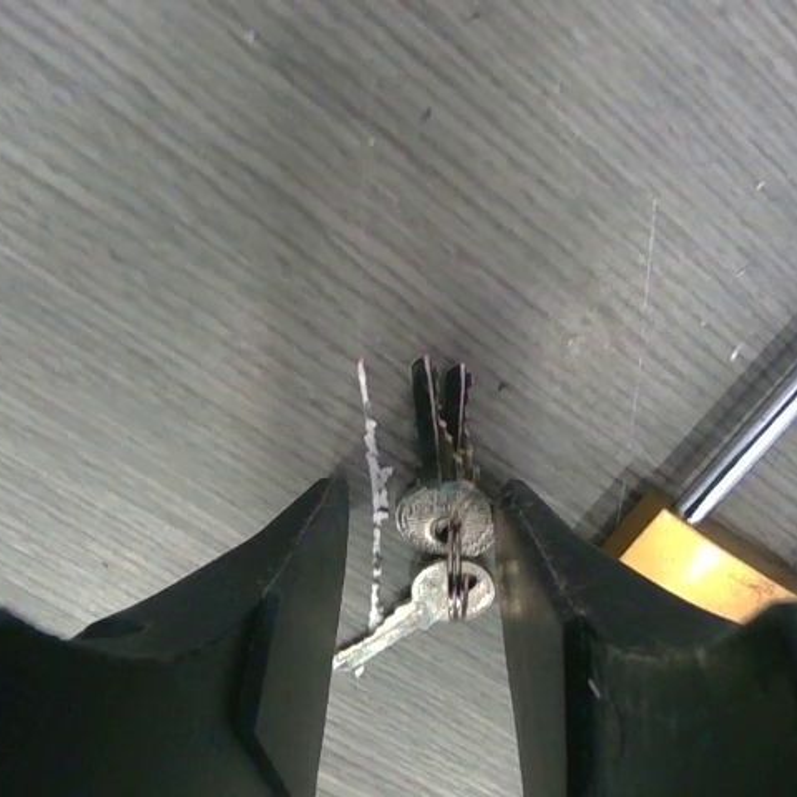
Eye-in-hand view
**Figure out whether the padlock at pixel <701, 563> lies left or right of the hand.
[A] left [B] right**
[B] right

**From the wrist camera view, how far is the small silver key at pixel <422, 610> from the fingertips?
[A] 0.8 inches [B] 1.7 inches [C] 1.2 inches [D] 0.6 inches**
[C] 1.2 inches

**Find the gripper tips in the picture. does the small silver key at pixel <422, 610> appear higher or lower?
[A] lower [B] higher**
[A] lower

